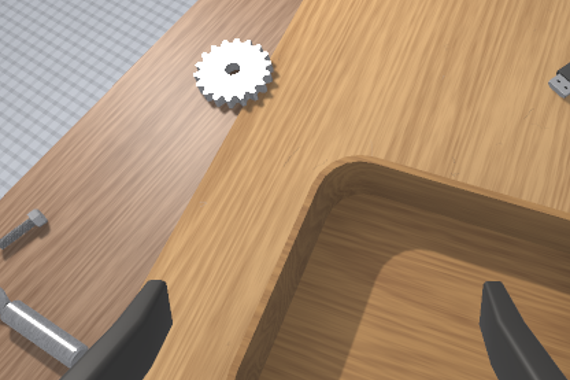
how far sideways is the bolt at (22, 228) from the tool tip Left: 18.4cm
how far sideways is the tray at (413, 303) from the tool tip Right: 3.5cm
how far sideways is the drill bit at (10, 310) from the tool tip Left: 17.3cm
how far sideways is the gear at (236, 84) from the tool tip Left: 7.0cm
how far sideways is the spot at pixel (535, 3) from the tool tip Right: 12.4cm
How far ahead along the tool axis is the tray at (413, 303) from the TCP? 12.4cm
